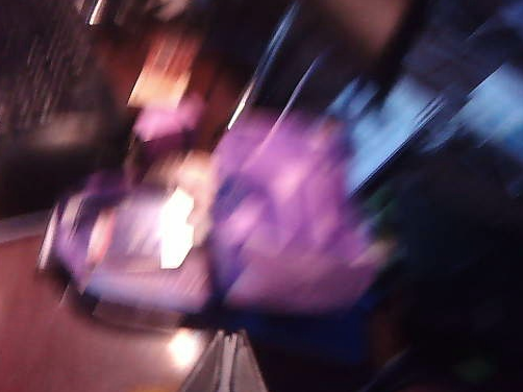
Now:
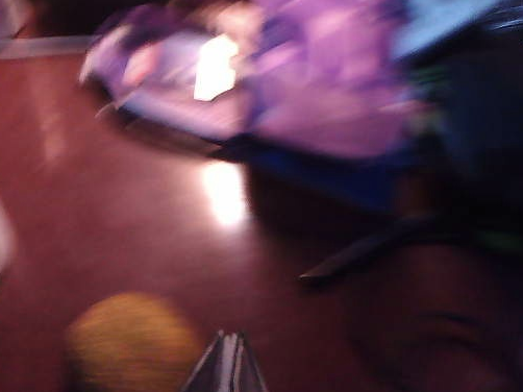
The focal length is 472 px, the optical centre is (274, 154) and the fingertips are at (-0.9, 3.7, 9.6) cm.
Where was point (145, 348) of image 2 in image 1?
out of view
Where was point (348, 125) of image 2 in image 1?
[321, 282]
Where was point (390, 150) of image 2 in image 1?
[360, 298]
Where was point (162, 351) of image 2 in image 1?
out of view
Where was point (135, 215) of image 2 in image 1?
out of view
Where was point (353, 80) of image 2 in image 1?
[322, 237]
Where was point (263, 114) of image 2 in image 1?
[237, 280]
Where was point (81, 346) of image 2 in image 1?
out of view
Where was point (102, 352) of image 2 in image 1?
out of view
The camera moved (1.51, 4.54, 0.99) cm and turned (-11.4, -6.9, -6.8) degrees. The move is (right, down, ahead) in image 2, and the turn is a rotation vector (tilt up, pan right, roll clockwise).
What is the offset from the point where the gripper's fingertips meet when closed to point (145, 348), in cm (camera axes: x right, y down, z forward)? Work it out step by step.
Match in image 1: out of view, so can't triangulate
Estimated depth ≈ 21.0 cm
Right of the camera = (x - centre x) · depth / focal length = (145 - 274) · 21.0 / 472 = -5.7 cm
Down from the camera = (y - centre y) · depth / focal length = (348 - 154) · 21.0 / 472 = 8.6 cm
From the fingertips = (right, down, depth) - fingertips = (-5.7, 8.6, 21.0) - (-0.9, 3.7, 9.6) = (-4.8, 4.9, 11.4) cm
If I closed now, would that point be between the fingertips? no
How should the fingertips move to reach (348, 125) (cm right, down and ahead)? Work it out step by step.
Match in image 1: (321, 282)
Lens distortion: small
Corrected for the turn = (321, 282) rotated by (11.4, 6.9, 6.8) degrees = (367, 194)
Shift in y = 194 - 125 = 69 px
Pixels from centre = 194 - 154 = 40 px
Depth = (focal length · move down - pixels from centre · move ahead) / shift = (472 · 4.54 - 40 · 0.99) / 69 = (2142.88 - 39.6) / 69 = 2103.28 / 69 = 30.5 cm
Right of the camera = (x - centre x) · depth / focal length = (348 - 274) · 30.5 / 472 = 4.8 cm
Down from the camera = (y - centre y) · depth / focal length = (125 - 154) · 30.5 / 472 = -1.9 cm
From the fingertips = (right, down, depth) - fingertips = (4.8, -1.9, 30.5) - (-0.9, 3.7, 9.6) = (5.7, -5.6, 20.9) cm
If I closed now, would that point be between the fingertips? no
